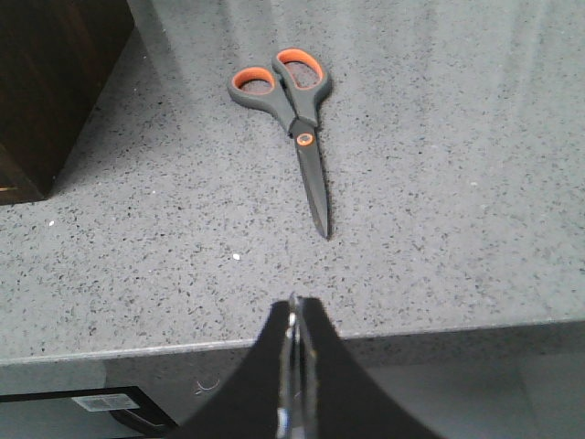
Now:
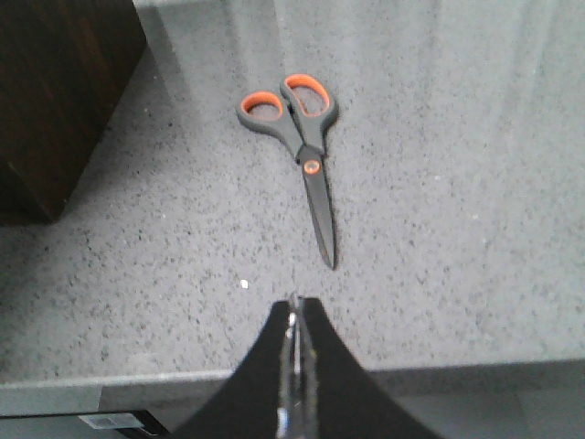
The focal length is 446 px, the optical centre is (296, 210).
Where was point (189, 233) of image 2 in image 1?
[180, 208]
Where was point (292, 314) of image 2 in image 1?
on the gripper
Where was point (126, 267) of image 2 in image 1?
[115, 243]
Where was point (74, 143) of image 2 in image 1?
[61, 121]
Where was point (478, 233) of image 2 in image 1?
[477, 199]
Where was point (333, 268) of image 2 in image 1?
[327, 238]
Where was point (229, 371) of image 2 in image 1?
[221, 343]
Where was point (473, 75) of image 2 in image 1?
[469, 45]
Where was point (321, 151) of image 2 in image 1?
[314, 123]
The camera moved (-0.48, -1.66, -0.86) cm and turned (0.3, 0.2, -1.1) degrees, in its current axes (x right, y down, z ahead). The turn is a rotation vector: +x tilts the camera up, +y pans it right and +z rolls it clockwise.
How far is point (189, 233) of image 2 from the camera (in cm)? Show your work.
In image 1: (180, 208)
Lens distortion: small
Without the rotation = (180, 208) rotated by (-0.3, -0.2, 1.1) degrees = (178, 208)
Parallax in y = 208 - 233 = -25 px
Pixels from centre = 208 - 210 = -2 px
Depth = (focal length * move down - pixels from centre * move ahead) / parallax = (446 * (-1.66) - (-2) * (-0.86)) / (-25) = (-740.36 - 1.72) / (-25) = -742.08 / (-25) = 29.7 cm
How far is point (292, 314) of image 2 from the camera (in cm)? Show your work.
In image 1: it moves with the camera, so can't triangulate
Depth by eye ~ 10.3 cm
